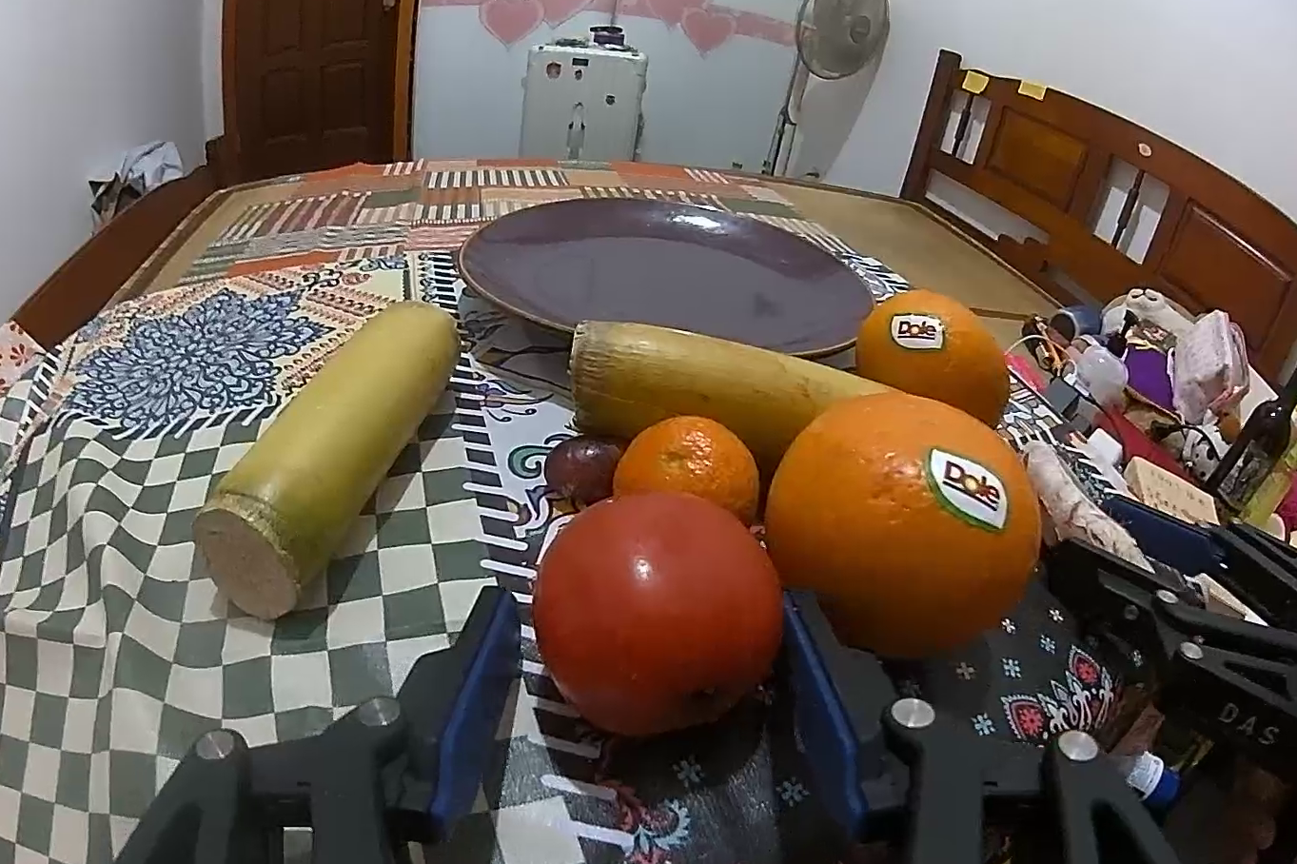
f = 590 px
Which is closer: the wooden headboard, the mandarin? The mandarin
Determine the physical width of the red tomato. About 4.5 centimeters
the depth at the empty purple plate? About 28.2 centimeters
